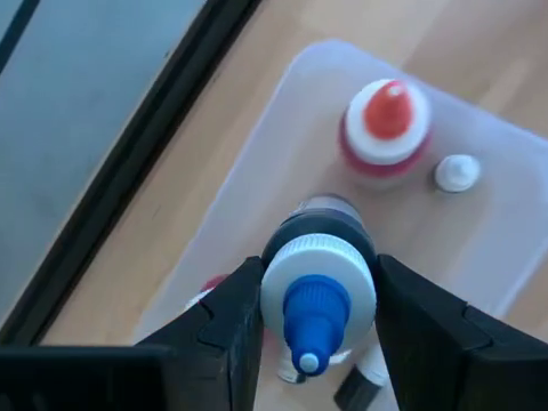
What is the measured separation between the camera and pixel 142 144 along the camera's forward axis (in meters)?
0.242

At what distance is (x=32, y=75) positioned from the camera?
96.2cm

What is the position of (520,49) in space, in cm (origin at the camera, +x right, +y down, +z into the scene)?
(13.7, -8.7, 20.5)

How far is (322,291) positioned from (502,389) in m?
0.038

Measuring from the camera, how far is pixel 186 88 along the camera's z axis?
24.2 centimetres

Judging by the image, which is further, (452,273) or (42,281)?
(42,281)

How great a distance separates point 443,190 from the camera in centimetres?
19.7

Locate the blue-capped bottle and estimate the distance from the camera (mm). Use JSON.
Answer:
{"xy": [317, 299], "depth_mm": 78}

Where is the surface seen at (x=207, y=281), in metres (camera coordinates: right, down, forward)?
(-0.043, 0.049, 0.240)

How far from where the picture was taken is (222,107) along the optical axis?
0.242 metres

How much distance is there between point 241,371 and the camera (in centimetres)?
7.2

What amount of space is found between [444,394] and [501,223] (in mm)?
171

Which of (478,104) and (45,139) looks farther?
(45,139)

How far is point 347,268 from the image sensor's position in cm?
8.4

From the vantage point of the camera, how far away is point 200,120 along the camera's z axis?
245 mm

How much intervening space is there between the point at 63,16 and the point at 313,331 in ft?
3.733

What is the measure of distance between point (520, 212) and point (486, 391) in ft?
0.603
